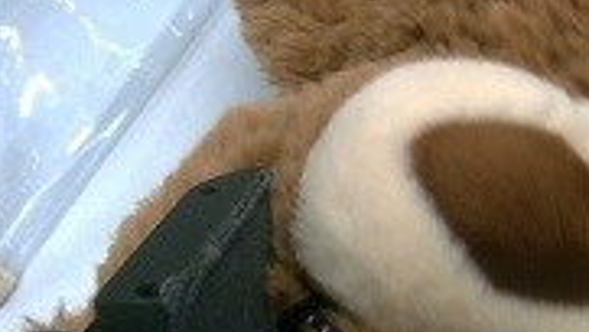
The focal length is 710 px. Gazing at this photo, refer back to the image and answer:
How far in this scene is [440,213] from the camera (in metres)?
0.089

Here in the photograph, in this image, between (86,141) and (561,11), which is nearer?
(561,11)

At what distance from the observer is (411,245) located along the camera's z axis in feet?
0.296

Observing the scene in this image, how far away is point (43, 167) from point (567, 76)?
185 mm

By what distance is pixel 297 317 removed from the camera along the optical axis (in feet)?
0.326

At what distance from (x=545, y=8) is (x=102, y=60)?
0.179 meters

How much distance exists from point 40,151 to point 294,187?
0.558 ft

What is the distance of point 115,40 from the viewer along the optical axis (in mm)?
272

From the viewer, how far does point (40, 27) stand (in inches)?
11.07

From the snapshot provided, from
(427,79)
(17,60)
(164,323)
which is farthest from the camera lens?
(17,60)

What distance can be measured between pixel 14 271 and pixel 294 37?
124 mm

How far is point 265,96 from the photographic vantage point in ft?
0.811

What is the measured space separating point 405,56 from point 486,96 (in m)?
0.049

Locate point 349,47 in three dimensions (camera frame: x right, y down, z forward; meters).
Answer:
(0.013, -0.027, 0.162)

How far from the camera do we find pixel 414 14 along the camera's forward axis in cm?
14.8

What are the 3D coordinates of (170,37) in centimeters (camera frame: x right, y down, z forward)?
(-4.3, -4.6, 26.8)

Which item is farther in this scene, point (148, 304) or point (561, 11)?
point (561, 11)

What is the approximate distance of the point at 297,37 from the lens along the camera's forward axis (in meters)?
0.172

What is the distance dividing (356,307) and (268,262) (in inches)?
0.55

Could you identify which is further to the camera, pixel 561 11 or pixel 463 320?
pixel 561 11

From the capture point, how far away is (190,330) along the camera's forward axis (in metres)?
0.073

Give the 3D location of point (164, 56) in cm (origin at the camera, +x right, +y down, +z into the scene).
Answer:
(-4.5, -3.9, 26.4)

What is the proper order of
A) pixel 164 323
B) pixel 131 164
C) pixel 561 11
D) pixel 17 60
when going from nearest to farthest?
pixel 164 323, pixel 561 11, pixel 131 164, pixel 17 60
